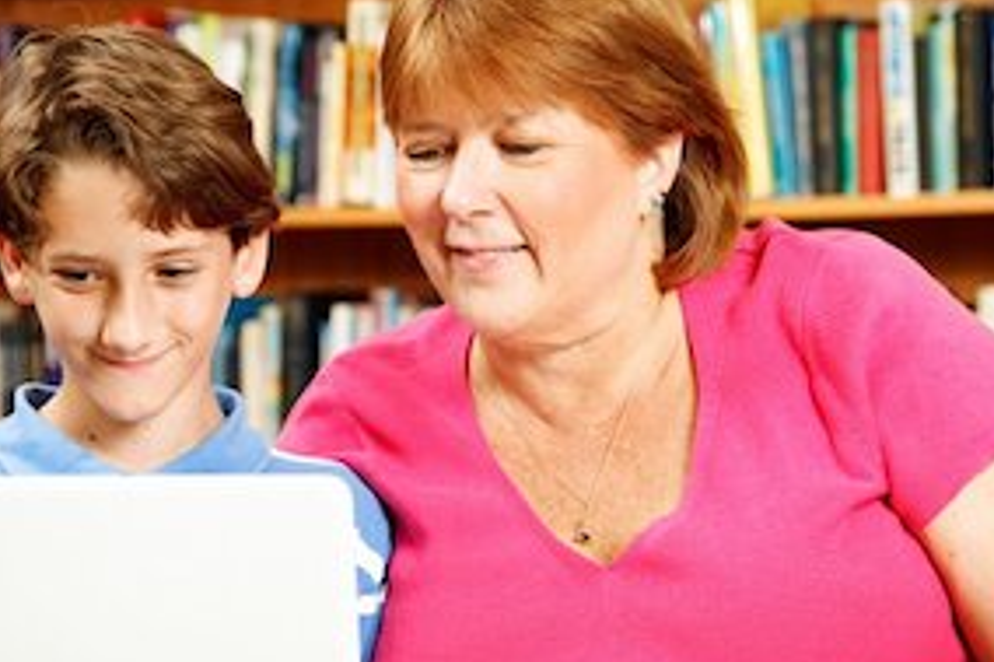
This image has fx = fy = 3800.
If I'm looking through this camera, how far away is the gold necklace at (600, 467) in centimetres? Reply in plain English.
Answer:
The gold necklace at (600, 467) sits 262 cm from the camera.
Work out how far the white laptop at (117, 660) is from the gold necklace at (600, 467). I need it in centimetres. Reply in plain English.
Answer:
In the real scene, the white laptop at (117, 660) and the gold necklace at (600, 467) are separated by 64 cm, point to point.
